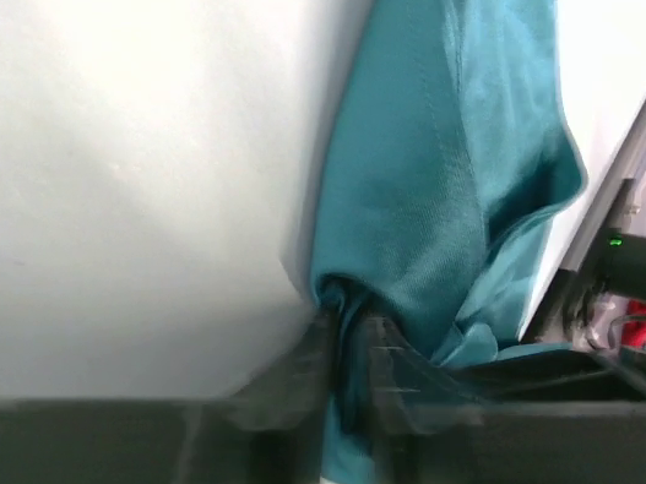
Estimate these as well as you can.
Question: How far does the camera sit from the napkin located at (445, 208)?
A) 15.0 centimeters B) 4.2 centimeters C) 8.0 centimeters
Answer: A

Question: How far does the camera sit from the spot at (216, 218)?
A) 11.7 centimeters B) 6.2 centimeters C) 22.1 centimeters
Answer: A

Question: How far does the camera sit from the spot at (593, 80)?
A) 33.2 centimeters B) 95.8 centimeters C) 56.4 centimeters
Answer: A

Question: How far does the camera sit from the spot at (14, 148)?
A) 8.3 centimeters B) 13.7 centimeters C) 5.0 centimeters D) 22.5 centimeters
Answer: A

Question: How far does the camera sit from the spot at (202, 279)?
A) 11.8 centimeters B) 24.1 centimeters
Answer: A

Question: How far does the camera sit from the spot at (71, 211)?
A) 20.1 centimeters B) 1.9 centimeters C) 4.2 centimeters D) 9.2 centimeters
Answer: D

